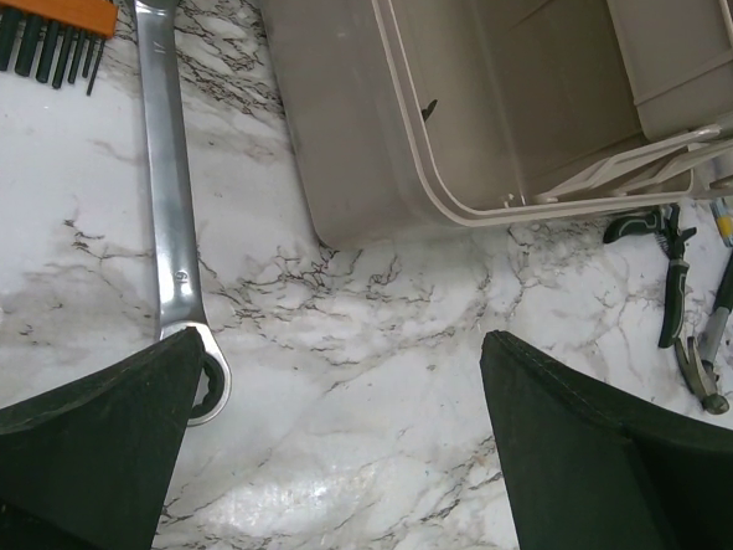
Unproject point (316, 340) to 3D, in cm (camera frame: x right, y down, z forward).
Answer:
(-2.6, 3.4, 25.3)

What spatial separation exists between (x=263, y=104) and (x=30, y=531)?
231mm

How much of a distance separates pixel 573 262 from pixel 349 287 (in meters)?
0.219

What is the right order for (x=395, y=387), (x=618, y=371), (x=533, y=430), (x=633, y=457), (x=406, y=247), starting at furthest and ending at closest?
(x=618, y=371), (x=406, y=247), (x=395, y=387), (x=533, y=430), (x=633, y=457)

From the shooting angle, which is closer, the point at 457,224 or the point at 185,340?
the point at 185,340

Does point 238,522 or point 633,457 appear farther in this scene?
point 238,522

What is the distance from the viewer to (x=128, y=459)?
0.330ft

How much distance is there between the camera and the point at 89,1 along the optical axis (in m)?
0.213

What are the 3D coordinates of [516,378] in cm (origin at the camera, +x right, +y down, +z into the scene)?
(3.6, 2.4, 11.5)

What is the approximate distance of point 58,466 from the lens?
0.077 m

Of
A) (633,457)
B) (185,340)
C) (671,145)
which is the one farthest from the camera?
(671,145)

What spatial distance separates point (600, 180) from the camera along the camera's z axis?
0.235 meters

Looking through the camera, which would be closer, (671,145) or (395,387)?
(671,145)

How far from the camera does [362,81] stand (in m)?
0.194

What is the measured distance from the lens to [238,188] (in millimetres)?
245

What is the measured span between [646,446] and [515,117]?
1.096 feet

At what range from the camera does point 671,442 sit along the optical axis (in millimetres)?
64

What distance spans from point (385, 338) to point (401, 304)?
0.024 m

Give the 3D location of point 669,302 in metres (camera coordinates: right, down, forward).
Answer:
(0.293, 0.026, 0.467)

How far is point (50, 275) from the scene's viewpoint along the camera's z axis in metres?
0.192

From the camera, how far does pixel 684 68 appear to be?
0.710ft

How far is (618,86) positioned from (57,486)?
13.30 inches

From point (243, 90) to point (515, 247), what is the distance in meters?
0.215
